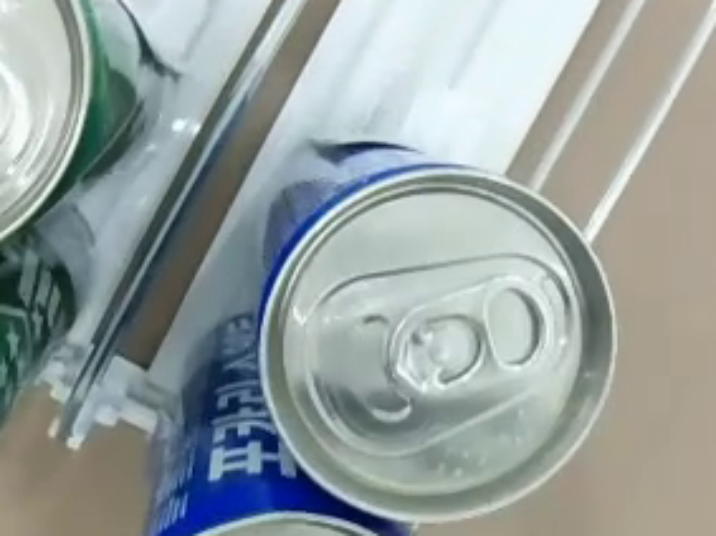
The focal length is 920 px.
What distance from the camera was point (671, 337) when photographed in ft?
0.937

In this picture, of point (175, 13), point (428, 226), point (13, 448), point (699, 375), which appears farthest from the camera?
point (699, 375)

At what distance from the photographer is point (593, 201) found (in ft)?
0.900

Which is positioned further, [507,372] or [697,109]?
[697,109]

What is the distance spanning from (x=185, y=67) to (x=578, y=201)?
0.122 metres

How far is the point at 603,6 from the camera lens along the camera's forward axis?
0.263m

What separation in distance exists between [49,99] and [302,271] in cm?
4.1

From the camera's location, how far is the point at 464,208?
12.5 centimetres

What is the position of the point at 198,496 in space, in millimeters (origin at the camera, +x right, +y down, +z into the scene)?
(-25, 35, 138)

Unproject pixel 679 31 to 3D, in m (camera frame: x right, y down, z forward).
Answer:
(0.100, -0.075, 0.269)

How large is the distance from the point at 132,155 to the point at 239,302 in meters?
0.051

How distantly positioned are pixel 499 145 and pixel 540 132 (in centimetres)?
1.7

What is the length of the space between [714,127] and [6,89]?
0.747ft

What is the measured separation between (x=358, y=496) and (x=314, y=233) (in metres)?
0.038

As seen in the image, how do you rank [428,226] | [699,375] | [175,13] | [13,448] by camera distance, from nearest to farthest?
[428,226] → [175,13] → [13,448] → [699,375]

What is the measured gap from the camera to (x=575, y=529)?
0.294 m

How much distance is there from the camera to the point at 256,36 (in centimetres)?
24.6

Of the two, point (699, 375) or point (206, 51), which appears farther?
point (699, 375)

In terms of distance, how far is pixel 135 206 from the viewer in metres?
0.248

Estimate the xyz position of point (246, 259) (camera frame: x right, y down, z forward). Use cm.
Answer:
(-3.1, -0.3, 25.5)

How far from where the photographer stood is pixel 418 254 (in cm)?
12.4

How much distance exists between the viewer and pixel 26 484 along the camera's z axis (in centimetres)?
26.8

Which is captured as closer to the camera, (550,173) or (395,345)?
(395,345)
